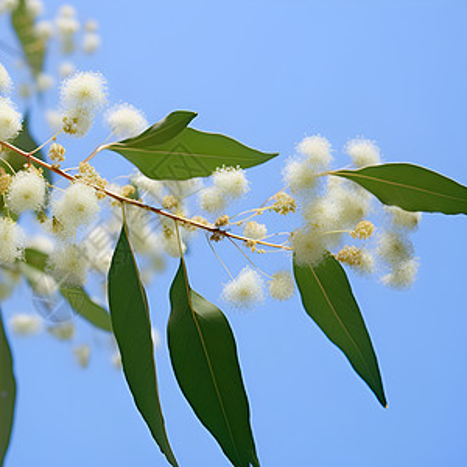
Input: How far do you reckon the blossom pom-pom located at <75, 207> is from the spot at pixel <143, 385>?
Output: roughly 6.4 centimeters
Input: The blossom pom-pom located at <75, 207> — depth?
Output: roughly 30.9 centimeters
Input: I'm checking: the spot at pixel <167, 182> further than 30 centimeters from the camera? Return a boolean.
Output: true
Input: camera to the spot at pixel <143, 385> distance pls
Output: roughly 33.1 centimeters
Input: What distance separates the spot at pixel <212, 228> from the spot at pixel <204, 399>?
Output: roughly 5.6 centimeters
